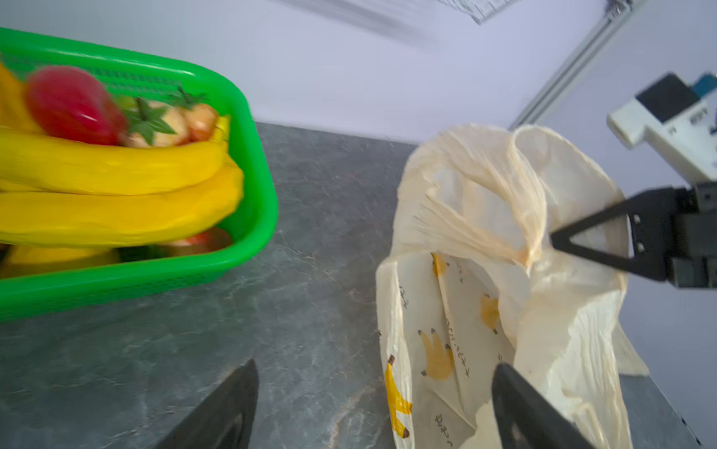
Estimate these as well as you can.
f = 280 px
### Tell me if the green basket located at (x=133, y=279) is beyond 10 cm from the camera. True or false?
true

### How far away from the viewer does point (x=39, y=9) sit (centimeters)? No need to be exact.
33

### Can you tell how far point (x=244, y=444) is from the camera (centimeters)? No need to be exact.
9

### What is the distance between the camera and point (x=120, y=92) (centimeters)? No need to be exact.
33

### What's the distance from my viewpoint to the cream banana-print plastic bag located at (x=448, y=322) (centimeters)? No need to be exact.
38

